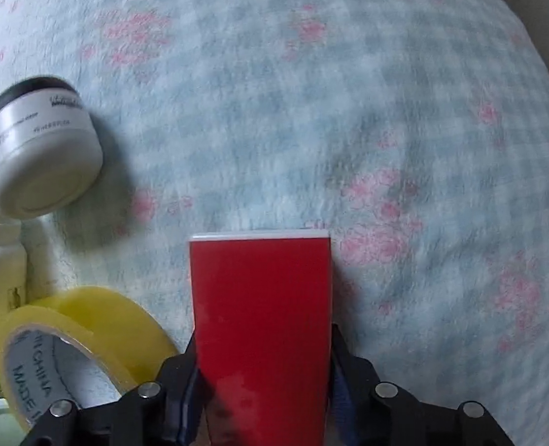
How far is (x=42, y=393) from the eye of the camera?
97mm

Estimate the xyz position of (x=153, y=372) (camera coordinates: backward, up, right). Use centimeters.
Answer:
(-9.4, -5.4, -4.4)

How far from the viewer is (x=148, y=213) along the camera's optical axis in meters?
0.116

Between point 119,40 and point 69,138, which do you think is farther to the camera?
point 119,40

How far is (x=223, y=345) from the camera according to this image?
0.082 m

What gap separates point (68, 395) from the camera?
0.114m

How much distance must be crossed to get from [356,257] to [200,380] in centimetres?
7.2

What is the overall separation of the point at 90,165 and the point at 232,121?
5.9cm

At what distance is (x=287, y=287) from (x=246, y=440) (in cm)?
5.5

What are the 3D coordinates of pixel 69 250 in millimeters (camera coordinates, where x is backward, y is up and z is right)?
(-116, -11, -95)

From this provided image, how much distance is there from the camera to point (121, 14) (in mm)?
118

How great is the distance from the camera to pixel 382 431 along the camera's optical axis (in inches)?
2.33

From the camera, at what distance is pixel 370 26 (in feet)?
0.379

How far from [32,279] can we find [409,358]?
0.607ft

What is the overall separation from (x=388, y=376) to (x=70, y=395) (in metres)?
0.162

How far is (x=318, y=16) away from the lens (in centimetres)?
11.6

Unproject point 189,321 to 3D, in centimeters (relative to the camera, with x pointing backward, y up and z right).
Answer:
(-11.5, -3.9, -3.5)

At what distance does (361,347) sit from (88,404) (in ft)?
0.465

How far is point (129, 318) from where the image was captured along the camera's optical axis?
104 millimetres

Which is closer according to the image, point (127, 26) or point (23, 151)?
point (23, 151)
